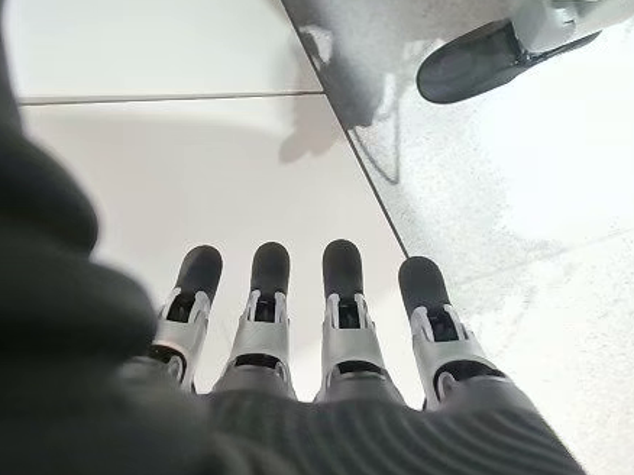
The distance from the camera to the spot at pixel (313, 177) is 15.0 inches.
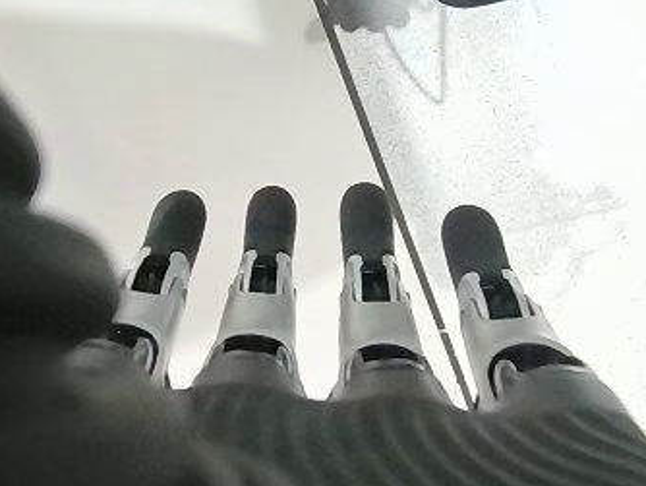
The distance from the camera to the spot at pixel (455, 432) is 2.8 inches.
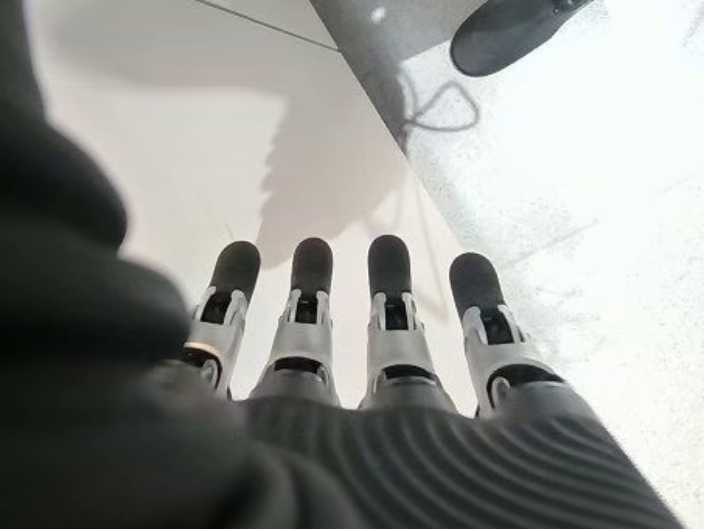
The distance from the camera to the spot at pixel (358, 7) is 20.3 inches.
